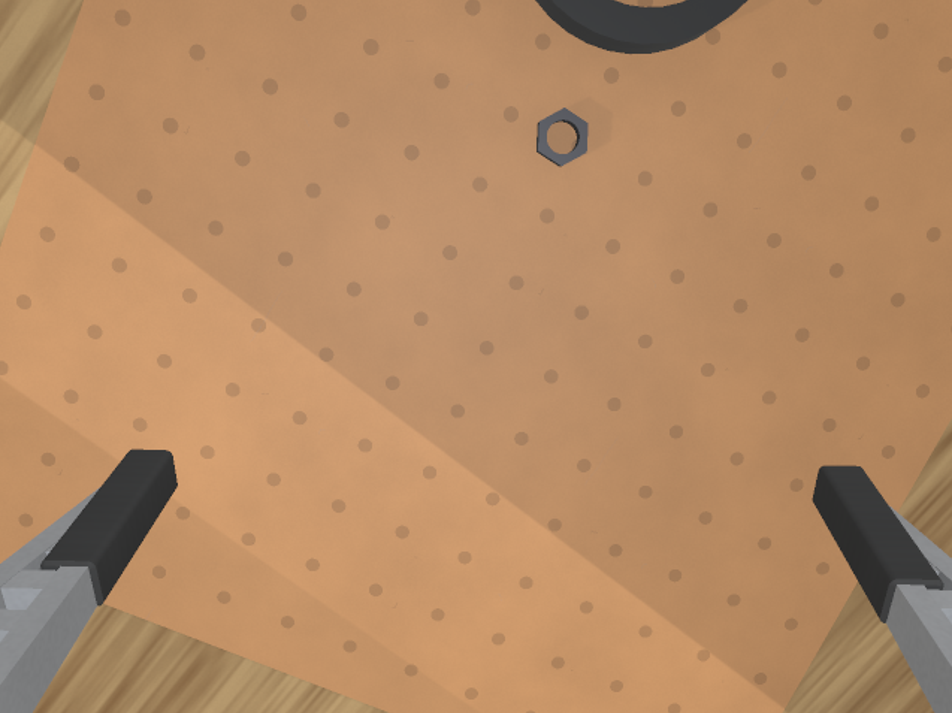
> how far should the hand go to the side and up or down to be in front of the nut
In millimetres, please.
30 right; 16 up
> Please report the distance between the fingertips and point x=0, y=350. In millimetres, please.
302
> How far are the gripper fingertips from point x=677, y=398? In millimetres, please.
244
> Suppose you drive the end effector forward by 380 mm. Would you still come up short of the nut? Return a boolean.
false
